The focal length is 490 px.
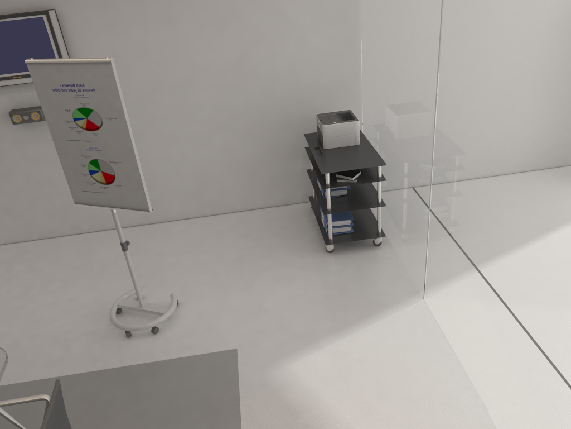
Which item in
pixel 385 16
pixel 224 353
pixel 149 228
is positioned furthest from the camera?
pixel 149 228

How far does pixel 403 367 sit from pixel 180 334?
1702 millimetres

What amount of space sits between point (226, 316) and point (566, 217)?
2.71 m

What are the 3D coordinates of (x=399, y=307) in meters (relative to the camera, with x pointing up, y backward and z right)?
(-0.73, -3.91, 0.90)

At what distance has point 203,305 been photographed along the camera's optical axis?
416 cm

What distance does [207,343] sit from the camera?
3762mm

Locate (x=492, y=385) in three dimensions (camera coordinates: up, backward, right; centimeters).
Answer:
(-101, -292, 122)

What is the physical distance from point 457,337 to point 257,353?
4.63 ft

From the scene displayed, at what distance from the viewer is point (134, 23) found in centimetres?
445

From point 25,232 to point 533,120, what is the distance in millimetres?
5037

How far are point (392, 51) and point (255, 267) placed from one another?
7.21 ft

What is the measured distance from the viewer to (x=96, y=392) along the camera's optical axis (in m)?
3.44

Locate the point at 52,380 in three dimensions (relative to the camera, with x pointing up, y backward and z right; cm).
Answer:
(-120, -357, -169)

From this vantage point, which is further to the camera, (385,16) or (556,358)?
(385,16)

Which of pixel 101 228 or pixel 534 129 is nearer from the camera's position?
pixel 534 129

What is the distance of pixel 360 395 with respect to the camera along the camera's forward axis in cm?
322

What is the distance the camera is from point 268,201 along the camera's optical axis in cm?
549

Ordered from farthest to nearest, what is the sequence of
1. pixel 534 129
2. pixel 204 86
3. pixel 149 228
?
pixel 149 228 → pixel 204 86 → pixel 534 129

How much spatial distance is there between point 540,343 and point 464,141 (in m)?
1.15

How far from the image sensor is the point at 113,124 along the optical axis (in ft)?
10.5

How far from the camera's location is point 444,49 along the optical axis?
2.92m

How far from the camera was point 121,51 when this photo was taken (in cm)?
455

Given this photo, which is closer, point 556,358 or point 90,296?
point 556,358
